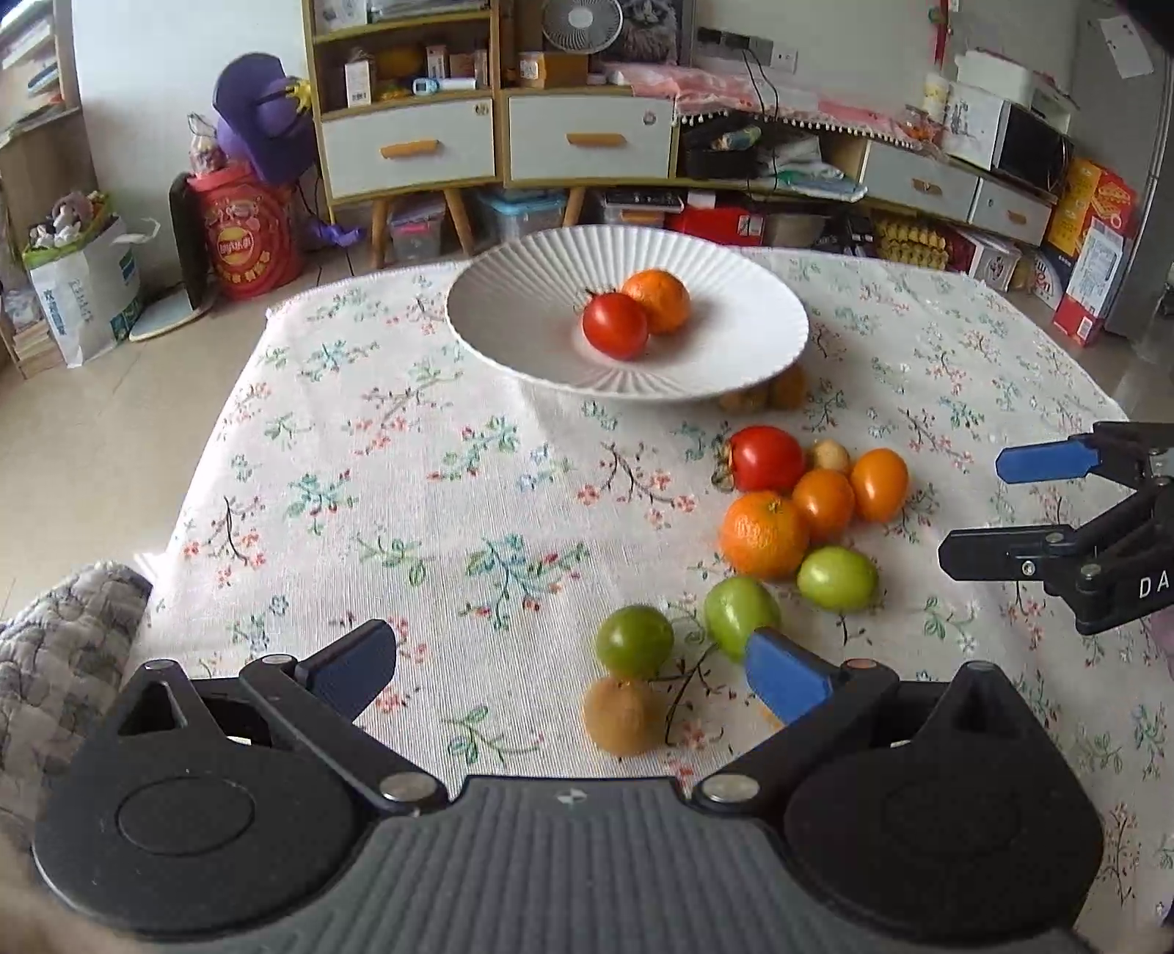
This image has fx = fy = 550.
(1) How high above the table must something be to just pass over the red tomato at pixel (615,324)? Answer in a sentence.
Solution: Measured up from the table, the highest point of the red tomato at pixel (615,324) is at 4.1cm.
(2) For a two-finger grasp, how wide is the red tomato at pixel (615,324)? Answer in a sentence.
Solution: The physical width of the red tomato at pixel (615,324) comes out to 3.9cm.
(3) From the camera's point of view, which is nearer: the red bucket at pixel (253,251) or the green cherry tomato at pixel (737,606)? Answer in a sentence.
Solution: In the comparison between the red bucket at pixel (253,251) and the green cherry tomato at pixel (737,606), the closer to the camera is the green cherry tomato.
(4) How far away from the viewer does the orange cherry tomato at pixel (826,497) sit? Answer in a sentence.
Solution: From the look of it, the orange cherry tomato at pixel (826,497) is 21.7cm from the camera.
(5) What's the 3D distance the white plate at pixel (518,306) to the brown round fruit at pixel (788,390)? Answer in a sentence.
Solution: The white plate at pixel (518,306) and the brown round fruit at pixel (788,390) sit about 16.7cm from each other.
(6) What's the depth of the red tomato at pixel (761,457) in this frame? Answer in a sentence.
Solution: From where the picture was taken, the red tomato at pixel (761,457) is about 22.8cm away.
